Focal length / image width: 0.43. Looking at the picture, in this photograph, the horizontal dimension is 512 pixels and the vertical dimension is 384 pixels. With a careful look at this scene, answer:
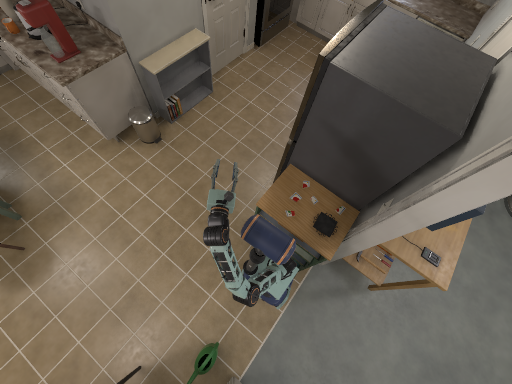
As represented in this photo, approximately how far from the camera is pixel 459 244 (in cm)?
165.1

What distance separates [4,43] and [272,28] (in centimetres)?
324.9

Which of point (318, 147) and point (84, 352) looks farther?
point (84, 352)

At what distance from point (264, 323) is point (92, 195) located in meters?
2.176

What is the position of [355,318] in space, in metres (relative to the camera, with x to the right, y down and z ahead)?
(0.945, 1.201, 2.211)

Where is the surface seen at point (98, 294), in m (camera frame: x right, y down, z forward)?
(-1.415, 0.921, 2.091)

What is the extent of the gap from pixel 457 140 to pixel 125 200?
2710 mm

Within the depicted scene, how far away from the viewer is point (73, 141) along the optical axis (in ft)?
8.893

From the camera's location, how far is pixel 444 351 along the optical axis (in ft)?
7.107

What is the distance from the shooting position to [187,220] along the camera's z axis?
2.450 m

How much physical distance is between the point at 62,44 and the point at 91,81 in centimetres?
30.8

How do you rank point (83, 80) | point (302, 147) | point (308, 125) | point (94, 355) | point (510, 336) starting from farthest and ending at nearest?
1. point (510, 336)
2. point (83, 80)
3. point (94, 355)
4. point (302, 147)
5. point (308, 125)

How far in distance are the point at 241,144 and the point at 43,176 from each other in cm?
218.4

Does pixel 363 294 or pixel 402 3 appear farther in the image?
pixel 402 3

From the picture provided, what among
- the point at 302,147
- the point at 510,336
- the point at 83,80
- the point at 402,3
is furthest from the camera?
the point at 402,3

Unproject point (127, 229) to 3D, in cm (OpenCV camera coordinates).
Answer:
(-129.8, 37.9, 235.3)

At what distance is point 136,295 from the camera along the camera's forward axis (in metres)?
2.117

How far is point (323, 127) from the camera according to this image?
4.608ft

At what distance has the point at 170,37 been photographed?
8.008ft

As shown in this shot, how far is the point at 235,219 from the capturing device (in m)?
2.505

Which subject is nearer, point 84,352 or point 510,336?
point 84,352

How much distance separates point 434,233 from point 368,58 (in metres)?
1.309

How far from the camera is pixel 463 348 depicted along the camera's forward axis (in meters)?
2.192
